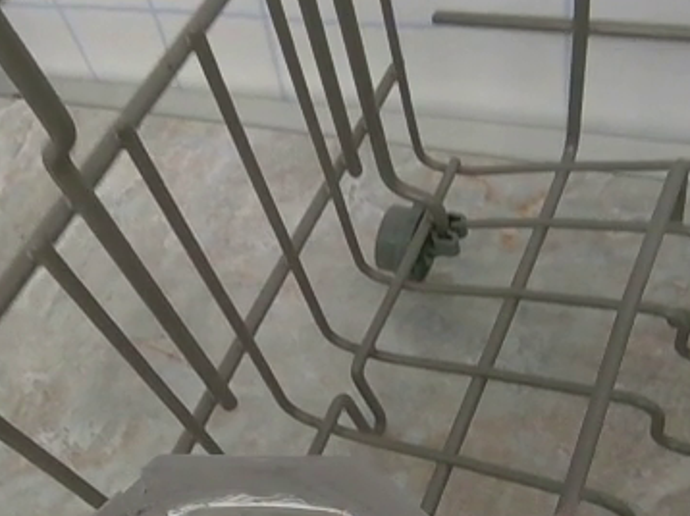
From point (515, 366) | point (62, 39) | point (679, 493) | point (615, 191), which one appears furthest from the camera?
point (62, 39)

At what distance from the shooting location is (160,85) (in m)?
0.152

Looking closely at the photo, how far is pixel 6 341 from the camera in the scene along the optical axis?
13.37 inches

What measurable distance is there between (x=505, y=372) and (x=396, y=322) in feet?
0.193

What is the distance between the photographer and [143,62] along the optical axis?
0.459 m

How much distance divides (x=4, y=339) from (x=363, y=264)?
18.1 cm

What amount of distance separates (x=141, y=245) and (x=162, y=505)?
0.281 m

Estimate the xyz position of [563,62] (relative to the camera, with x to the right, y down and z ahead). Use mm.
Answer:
(95, -86, 350)

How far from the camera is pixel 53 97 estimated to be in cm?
11.4

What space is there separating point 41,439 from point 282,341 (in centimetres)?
11.0

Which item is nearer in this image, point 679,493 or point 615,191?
point 679,493

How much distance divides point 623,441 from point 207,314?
6.68 inches

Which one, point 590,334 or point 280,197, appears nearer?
point 590,334

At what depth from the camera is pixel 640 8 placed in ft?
1.039

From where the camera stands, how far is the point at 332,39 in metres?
0.390

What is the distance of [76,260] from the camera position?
363mm

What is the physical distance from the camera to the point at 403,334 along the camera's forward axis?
0.979 ft

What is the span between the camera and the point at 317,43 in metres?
0.208

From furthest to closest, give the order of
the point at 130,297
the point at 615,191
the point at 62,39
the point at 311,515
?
the point at 62,39 > the point at 130,297 > the point at 615,191 > the point at 311,515

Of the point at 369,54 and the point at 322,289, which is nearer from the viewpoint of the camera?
the point at 322,289

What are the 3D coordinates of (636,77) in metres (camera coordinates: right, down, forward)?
(0.122, -0.076, 0.339)

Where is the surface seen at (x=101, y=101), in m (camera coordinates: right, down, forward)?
(-0.148, -0.095, 0.447)

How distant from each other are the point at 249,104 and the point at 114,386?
178 millimetres
